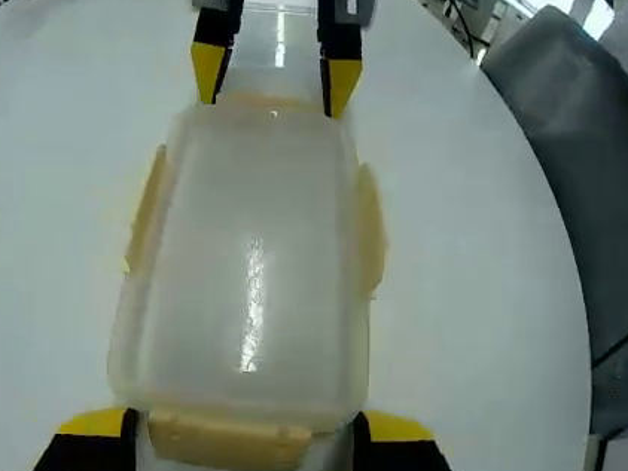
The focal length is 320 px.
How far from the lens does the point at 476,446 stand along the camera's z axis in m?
0.124

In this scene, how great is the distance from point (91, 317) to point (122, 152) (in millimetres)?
107

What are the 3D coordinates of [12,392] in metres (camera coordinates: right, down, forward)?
(-0.146, 0.077, 0.086)

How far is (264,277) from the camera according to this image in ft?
0.417

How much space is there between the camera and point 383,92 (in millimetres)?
243

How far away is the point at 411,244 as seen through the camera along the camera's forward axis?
0.172 m

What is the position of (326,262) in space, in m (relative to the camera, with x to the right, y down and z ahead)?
(0.005, 0.011, 0.136)

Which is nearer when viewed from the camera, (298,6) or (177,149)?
(177,149)

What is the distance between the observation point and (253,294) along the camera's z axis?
12.3 cm

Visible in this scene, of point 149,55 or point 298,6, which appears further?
point 298,6

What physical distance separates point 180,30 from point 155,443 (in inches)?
13.81

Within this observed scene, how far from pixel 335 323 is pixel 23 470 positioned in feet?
0.571

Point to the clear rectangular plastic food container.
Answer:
(249,278)

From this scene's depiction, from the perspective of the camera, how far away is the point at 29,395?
89mm

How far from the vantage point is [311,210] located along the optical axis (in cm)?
14.8

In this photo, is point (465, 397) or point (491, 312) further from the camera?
point (491, 312)

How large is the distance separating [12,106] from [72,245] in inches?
8.35

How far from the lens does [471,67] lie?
332 mm
